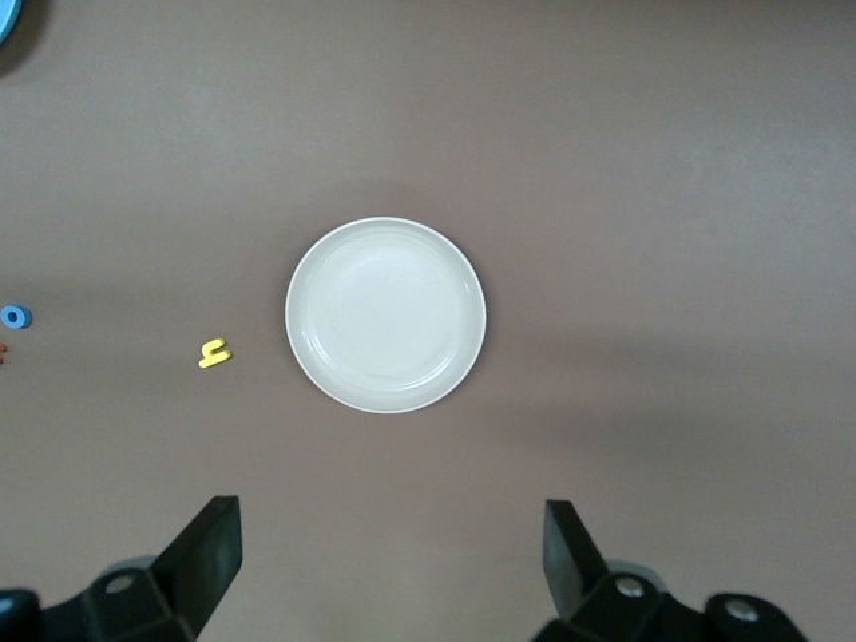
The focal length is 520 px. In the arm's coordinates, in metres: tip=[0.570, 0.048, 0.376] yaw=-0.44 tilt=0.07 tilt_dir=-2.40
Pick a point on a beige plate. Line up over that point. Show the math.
Beige plate: pixel (385, 314)
Spot straight below the gripper: (426, 316)
Offset right in the image: about -0.042 m
Offset up in the image: about 0.001 m
Image right, in the arm's axes = (cos(yaw), sin(yaw)) = (cos(-0.44), sin(-0.44)) = (0.905, -0.426)
Image up, in the arm's axes = (-sin(yaw), cos(yaw)) = (0.426, 0.905)
Move = offset right * image right + offset up * image up = -0.042 * (0.905, -0.426) + 0.001 * (0.426, 0.905) = (-0.038, 0.019) m
Target = tip + move = (0.570, 0.048) + (-0.038, 0.019) = (0.532, 0.067) m
Distance to move = sqrt((-0.038)^2 + 0.019^2) = 0.042 m
Lined up to begin with (within 0.02 m)? 0.042 >= 0.02, so no
